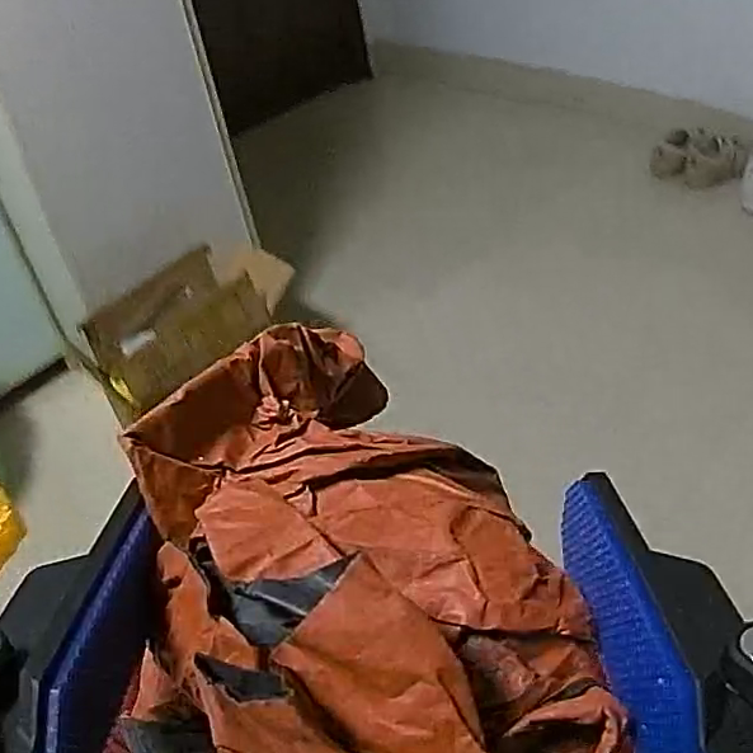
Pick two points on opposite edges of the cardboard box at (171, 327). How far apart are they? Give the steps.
Real span ≈ 32.7 cm
Edge pixels: (99, 376), (275, 258)
Span in the image = sqrt((275 - 99)^2 + (376 - 258)^2) = 212 px
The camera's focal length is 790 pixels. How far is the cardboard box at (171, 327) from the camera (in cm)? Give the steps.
Distance = focal length * real span / span in the image = 790 * 32.7 / 212 = 121.9 cm
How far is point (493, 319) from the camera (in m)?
1.39
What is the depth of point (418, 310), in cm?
144.5
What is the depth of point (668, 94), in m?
1.82
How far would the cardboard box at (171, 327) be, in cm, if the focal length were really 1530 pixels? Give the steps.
Distance = focal length * real span / span in the image = 1530 * 32.7 / 212 = 236.0 cm
